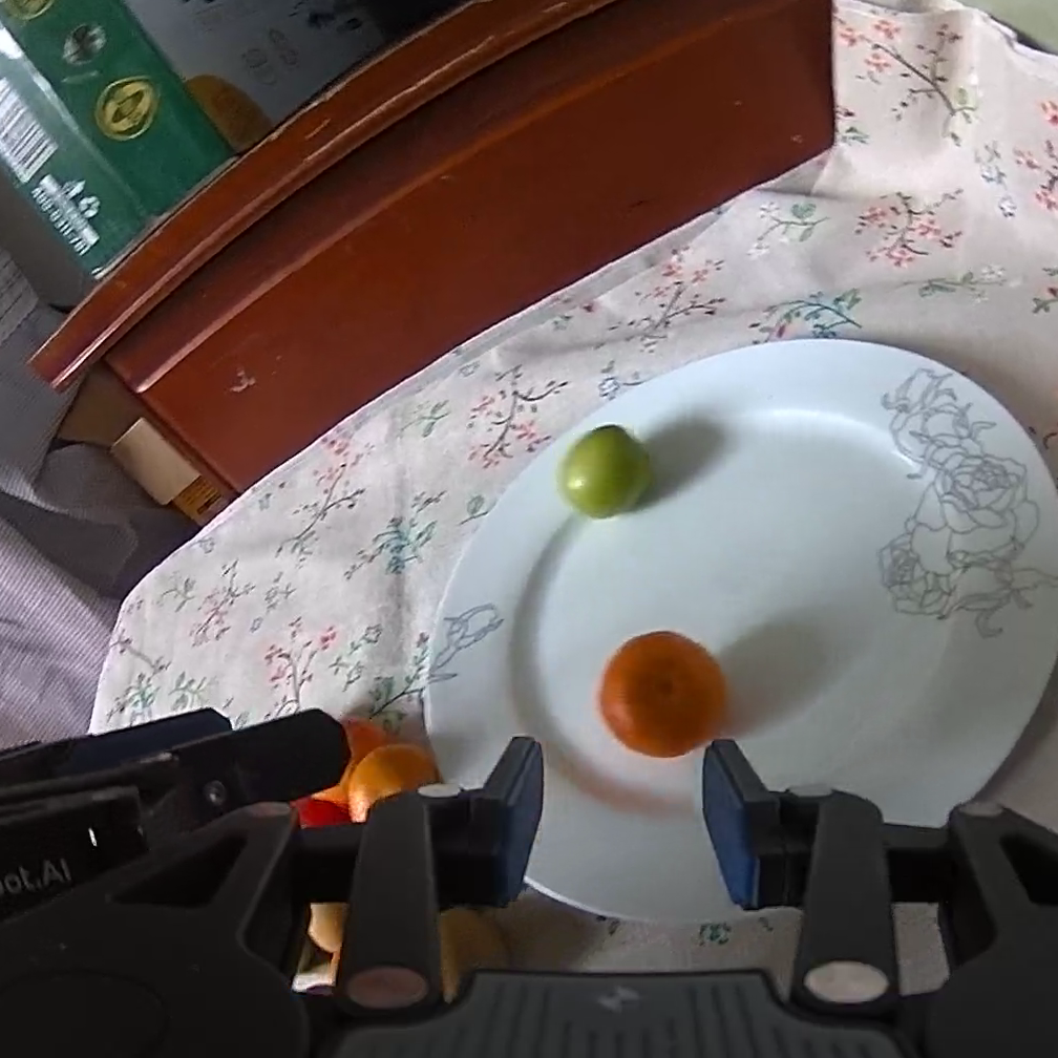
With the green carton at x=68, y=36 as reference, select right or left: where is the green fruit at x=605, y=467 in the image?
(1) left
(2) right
2
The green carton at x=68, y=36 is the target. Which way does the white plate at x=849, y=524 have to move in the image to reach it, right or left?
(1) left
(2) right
1
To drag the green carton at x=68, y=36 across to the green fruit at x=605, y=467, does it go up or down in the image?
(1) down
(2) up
1
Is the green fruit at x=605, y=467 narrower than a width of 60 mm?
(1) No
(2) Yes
2
